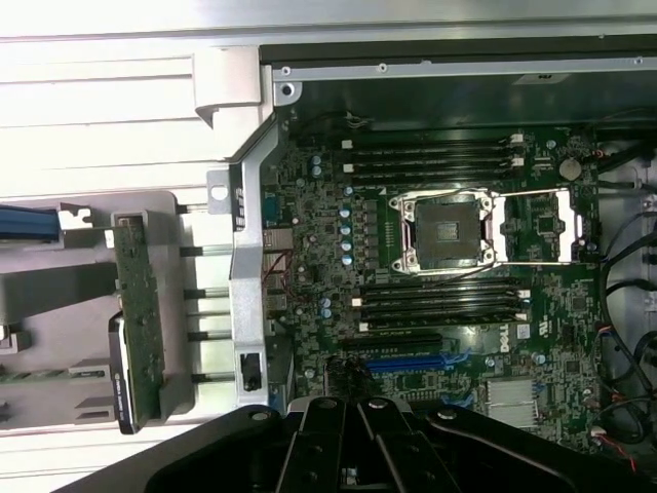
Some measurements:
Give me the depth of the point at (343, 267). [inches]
approximately 14.1in

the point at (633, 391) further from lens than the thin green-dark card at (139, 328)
yes

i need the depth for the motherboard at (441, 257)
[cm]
approximately 36.0cm

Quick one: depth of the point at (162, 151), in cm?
approximately 37.0cm

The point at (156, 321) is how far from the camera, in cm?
approximately 34.6cm

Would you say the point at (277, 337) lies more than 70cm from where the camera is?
no

